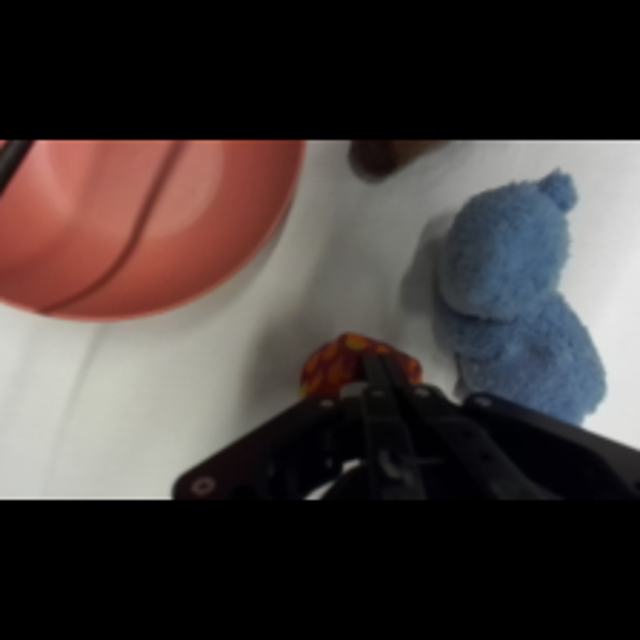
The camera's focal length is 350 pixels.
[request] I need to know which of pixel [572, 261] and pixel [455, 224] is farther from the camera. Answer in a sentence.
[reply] Pixel [572, 261] is more distant.
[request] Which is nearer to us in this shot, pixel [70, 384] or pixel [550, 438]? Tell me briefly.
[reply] Pixel [550, 438].
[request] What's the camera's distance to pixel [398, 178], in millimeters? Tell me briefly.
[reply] Close to 219 mm.
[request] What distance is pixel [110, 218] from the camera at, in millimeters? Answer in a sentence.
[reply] It's 194 mm away.
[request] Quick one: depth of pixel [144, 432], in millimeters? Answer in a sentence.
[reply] Its depth is about 219 mm.
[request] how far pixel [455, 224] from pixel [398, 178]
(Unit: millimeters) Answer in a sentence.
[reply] It's about 63 mm.
